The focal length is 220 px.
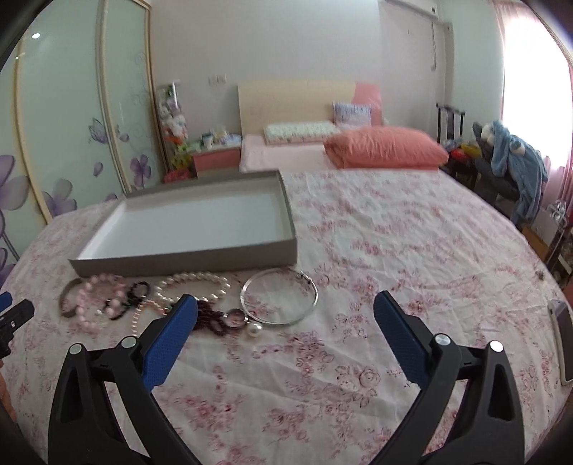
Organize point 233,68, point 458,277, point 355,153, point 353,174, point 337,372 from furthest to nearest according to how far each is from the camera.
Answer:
1. point 233,68
2. point 355,153
3. point 353,174
4. point 458,277
5. point 337,372

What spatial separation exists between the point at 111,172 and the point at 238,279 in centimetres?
161.0

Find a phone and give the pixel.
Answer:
(564, 343)

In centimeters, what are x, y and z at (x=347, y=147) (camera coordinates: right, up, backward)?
(32.8, 45.2, -108.8)

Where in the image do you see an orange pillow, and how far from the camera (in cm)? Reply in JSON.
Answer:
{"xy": [387, 147], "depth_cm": 106.1}

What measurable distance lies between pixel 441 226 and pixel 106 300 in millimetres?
475

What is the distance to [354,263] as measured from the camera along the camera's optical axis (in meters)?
0.236

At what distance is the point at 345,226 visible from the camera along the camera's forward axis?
0.960ft

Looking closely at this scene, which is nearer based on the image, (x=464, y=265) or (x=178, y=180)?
(x=464, y=265)

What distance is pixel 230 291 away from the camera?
0.696 ft

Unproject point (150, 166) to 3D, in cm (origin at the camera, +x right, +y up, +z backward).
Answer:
(-129.0, 62.5, -175.8)

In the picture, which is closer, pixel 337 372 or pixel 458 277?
pixel 337 372

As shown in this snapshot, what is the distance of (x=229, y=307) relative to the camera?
196 mm

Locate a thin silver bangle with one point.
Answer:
[279, 297]

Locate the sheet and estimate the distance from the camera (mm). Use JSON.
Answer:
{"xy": [394, 250], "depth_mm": 247}

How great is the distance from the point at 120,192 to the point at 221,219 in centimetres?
153.6

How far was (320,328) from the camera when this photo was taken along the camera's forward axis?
0.174 metres

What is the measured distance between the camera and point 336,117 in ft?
6.454

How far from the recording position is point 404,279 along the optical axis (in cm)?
20.8

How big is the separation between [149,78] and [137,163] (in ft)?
3.146

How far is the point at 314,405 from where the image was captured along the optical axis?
120mm
